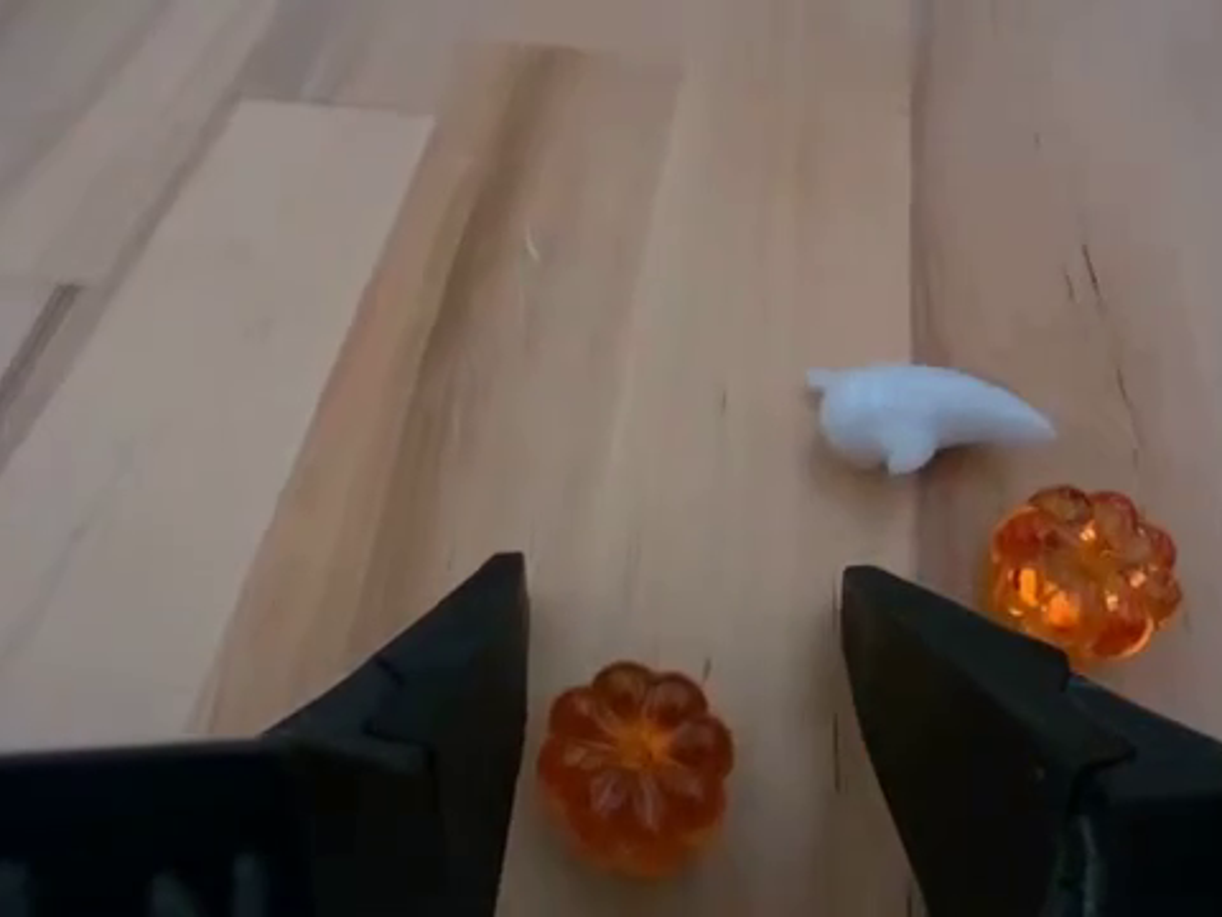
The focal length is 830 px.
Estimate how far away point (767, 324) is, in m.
0.14
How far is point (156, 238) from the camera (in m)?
0.15
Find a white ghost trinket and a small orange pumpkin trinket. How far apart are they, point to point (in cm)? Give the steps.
White ghost trinket: at (905, 408), depth ≈ 11.8 cm
Small orange pumpkin trinket: at (637, 742), depth ≈ 9.9 cm
Difference in the image plane ≈ 5.6 cm
Depth difference = 11.8 − 9.9 = 1.9 cm
Total distance = √(difference in the image plane² + depth difference²) = √(5.6² + 1.9²) = 5.9 cm
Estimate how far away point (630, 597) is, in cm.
11.6
